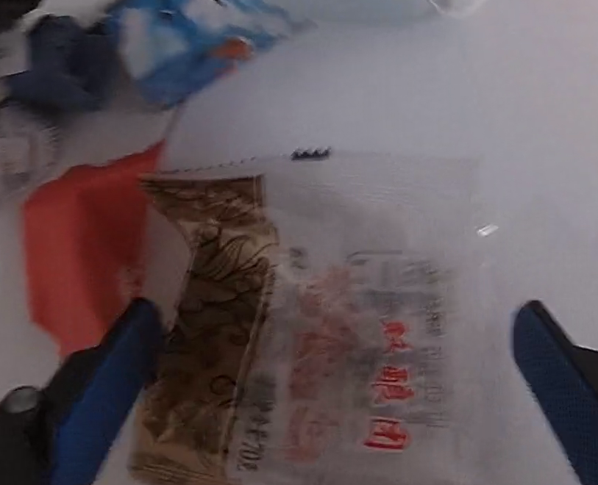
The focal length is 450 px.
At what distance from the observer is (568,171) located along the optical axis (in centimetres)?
13.4

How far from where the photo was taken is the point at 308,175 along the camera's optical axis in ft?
0.452

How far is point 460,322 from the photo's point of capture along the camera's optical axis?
0.417 feet

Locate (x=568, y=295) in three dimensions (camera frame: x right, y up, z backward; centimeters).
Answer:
(8.6, -1.9, -12.7)

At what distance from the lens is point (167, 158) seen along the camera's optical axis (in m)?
0.146

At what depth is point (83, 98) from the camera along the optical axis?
15.3 centimetres

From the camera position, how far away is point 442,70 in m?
0.145

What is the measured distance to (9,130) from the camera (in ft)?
0.496

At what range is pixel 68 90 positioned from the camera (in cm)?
15.0

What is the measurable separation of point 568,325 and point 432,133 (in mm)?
78

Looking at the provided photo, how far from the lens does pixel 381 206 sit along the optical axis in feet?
0.442

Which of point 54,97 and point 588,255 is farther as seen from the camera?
point 54,97

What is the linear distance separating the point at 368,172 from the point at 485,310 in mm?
56

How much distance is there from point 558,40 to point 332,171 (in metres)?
0.108

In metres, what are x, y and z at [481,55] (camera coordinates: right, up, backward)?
(0.066, 0.067, -0.145)

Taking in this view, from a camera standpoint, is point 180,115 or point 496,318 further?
point 180,115

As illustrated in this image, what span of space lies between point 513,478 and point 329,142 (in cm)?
12.5

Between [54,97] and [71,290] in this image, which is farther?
[54,97]

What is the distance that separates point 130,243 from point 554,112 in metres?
0.153

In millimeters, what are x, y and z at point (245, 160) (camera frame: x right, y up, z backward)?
(-17, 26, -143)

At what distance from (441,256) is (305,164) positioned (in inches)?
1.98
